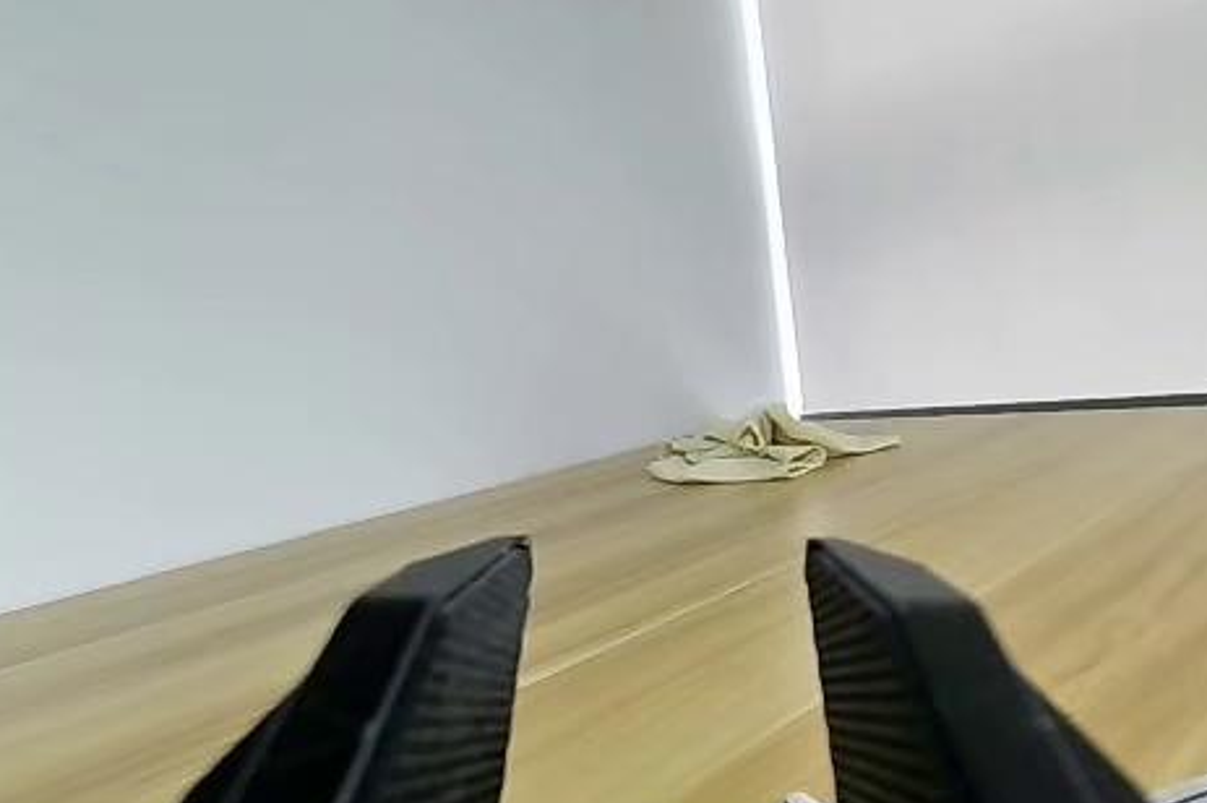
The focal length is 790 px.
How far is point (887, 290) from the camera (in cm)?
94.8
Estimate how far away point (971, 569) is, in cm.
42.1
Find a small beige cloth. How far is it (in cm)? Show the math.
Pixel: (765, 447)
Edges: (668, 444), (898, 444)
Apparent size = 898 - 668 = 230 px
Physical size ≈ 23.4 cm
Distance from the camera = focal length × physical size / apparent size = 790 × 23.4 / 230 = 80.4 cm
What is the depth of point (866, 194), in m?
0.936
